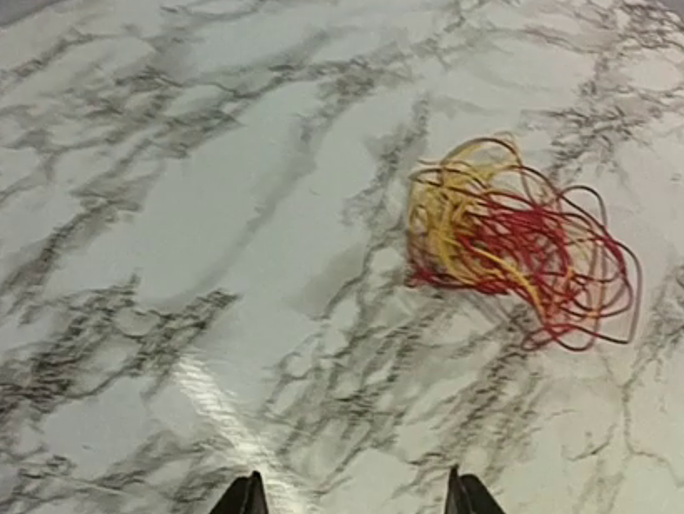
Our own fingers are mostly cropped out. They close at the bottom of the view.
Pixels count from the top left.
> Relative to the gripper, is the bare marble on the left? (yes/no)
yes
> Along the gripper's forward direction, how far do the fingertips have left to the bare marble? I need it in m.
0.220 m
